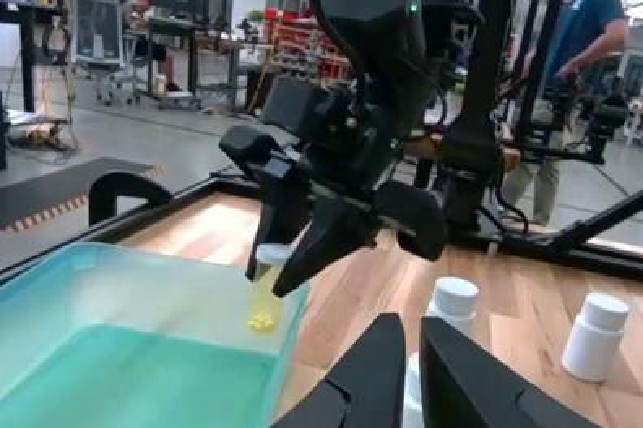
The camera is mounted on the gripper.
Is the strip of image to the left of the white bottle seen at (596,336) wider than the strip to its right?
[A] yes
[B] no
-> A
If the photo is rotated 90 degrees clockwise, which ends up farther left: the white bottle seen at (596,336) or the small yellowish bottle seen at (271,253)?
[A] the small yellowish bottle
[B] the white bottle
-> B
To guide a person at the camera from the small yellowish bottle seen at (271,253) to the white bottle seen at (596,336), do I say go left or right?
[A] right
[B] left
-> A
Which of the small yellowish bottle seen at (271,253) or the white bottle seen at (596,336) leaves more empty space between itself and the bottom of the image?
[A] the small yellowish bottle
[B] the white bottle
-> A
